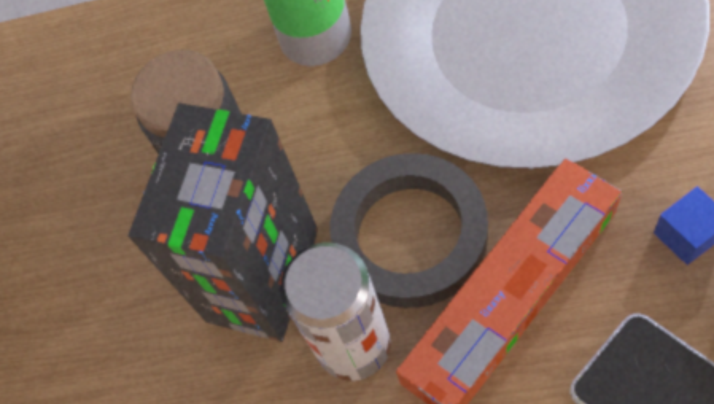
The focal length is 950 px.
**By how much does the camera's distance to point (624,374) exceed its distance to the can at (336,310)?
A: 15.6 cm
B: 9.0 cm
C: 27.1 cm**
B

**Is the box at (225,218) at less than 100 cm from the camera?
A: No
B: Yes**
B

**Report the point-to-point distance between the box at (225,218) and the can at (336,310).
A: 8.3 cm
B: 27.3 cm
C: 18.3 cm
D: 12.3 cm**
A

